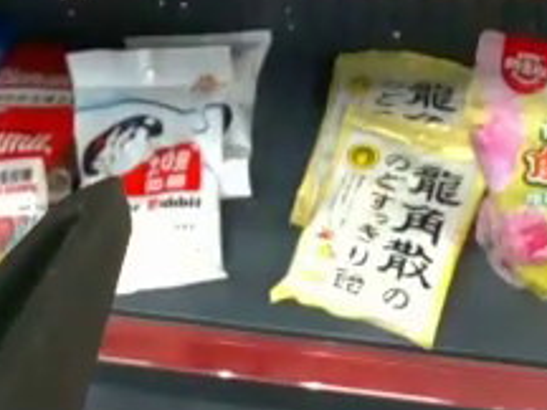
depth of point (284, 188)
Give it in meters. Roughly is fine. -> around 0.73 meters
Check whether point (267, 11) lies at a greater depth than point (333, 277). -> yes
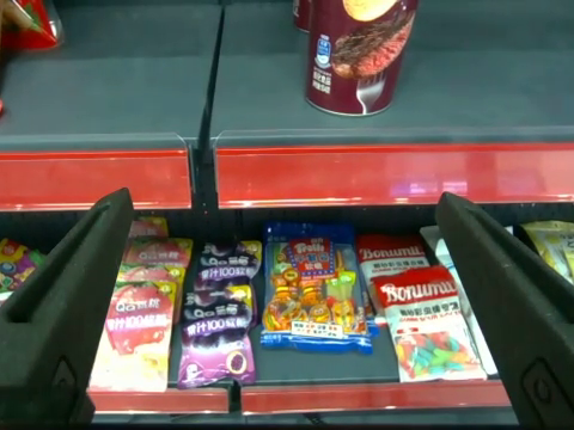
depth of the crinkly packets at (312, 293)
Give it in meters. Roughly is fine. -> around 0.63 meters
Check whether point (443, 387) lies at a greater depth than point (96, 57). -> yes
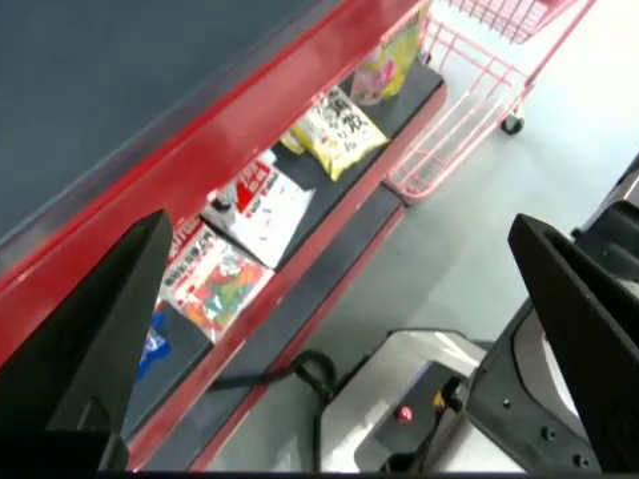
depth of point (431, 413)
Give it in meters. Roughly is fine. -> around 0.89 meters
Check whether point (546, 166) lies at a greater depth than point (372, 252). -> yes
